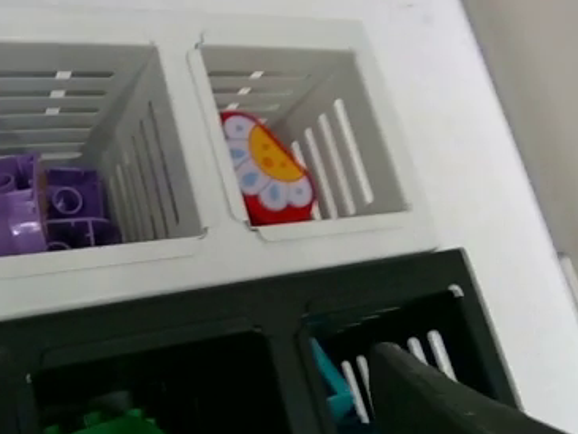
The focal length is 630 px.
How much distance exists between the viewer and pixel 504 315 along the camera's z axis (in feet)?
1.48

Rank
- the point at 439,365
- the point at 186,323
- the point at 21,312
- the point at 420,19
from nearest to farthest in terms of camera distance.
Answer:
the point at 21,312
the point at 186,323
the point at 439,365
the point at 420,19

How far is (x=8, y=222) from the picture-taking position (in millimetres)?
213

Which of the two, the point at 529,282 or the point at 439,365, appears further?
the point at 529,282

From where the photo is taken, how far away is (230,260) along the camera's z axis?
20.9 centimetres

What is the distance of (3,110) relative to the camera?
9.21 inches

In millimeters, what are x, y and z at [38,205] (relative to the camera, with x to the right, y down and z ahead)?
(-90, -5, 219)

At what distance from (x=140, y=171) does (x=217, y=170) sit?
0.170 ft

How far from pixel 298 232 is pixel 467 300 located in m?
0.08

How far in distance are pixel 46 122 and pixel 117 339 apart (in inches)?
4.60

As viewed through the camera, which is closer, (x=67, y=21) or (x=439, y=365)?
(x=67, y=21)

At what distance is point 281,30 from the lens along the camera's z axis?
0.26 meters

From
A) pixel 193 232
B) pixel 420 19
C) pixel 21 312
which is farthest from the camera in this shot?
pixel 420 19

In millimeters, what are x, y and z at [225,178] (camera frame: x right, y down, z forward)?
(-22, -13, 220)

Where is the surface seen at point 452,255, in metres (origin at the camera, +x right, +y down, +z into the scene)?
(0.065, 0.016, 0.261)

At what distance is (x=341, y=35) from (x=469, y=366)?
5.78 inches

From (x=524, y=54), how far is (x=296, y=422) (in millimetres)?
464

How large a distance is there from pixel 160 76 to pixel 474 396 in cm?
16.1

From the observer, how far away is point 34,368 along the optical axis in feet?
0.54

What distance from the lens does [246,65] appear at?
0.860ft

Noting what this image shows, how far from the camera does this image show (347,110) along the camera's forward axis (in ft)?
0.93

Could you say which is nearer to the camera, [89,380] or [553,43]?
[89,380]

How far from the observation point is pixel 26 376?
0.529ft
